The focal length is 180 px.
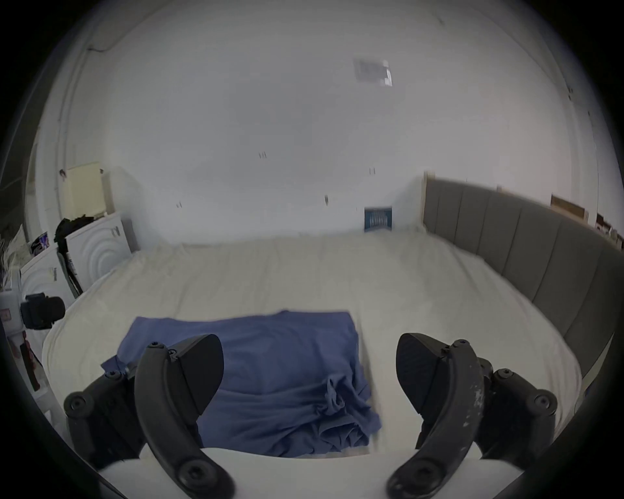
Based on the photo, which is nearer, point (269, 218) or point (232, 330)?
point (232, 330)

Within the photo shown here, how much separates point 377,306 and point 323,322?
152 millimetres

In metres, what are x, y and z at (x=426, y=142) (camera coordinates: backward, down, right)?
(-0.873, -0.663, 0.703)

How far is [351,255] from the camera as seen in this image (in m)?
0.727

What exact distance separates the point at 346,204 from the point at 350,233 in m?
0.177

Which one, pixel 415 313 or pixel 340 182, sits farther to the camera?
pixel 340 182

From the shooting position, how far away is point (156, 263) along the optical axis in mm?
770

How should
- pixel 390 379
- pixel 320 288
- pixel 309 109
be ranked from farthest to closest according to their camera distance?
1. pixel 309 109
2. pixel 320 288
3. pixel 390 379

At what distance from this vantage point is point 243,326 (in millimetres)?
393

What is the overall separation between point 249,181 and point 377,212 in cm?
78.1

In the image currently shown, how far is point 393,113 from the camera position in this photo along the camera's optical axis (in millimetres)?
816

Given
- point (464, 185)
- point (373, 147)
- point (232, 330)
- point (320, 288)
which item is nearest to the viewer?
point (232, 330)

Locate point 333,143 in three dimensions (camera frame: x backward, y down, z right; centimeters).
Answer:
(-90.9, -58.7, 11.7)

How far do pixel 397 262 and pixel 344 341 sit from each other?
1.337 feet

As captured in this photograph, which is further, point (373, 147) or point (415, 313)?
point (373, 147)

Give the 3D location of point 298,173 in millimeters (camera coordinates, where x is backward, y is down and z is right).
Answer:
(-976, -428, -76)

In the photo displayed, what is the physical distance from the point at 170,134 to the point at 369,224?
57.26 inches

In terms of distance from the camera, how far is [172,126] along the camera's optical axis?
80.6 cm

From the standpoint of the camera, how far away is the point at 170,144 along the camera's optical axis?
2.808 feet

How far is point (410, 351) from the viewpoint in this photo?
8.2cm

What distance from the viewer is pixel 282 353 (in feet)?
1.061

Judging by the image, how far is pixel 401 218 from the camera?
106.9 cm

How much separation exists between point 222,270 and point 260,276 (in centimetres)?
18.9
